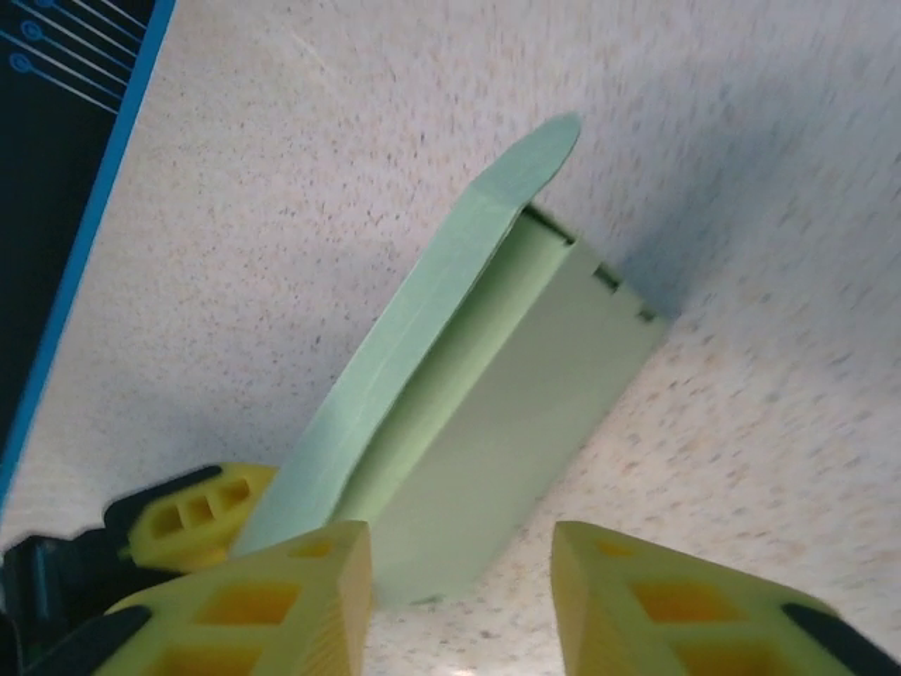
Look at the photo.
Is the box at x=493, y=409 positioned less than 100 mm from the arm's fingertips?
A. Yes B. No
A.
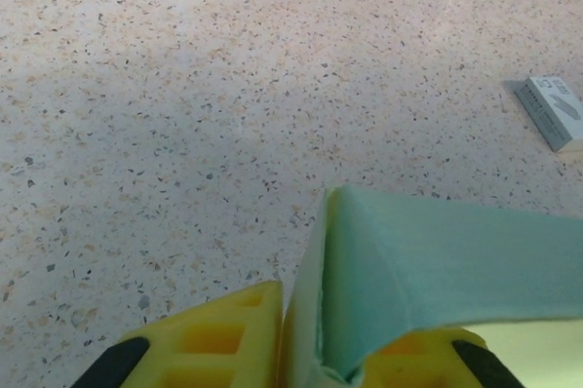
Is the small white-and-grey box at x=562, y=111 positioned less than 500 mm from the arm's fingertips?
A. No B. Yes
B.
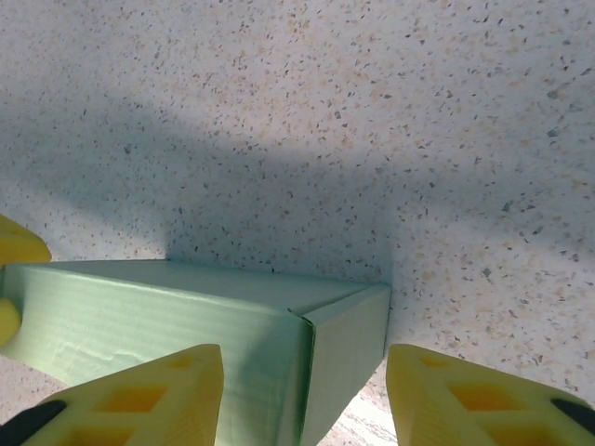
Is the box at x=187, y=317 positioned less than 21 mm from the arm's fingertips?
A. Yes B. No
B.
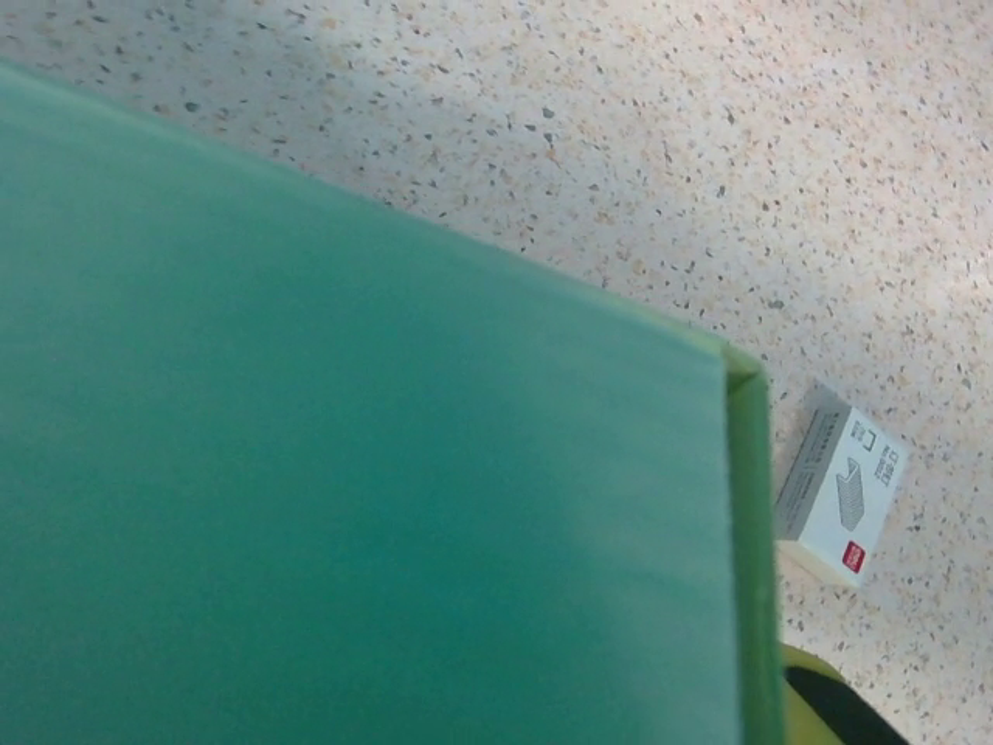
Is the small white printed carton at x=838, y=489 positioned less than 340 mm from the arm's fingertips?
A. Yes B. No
A.
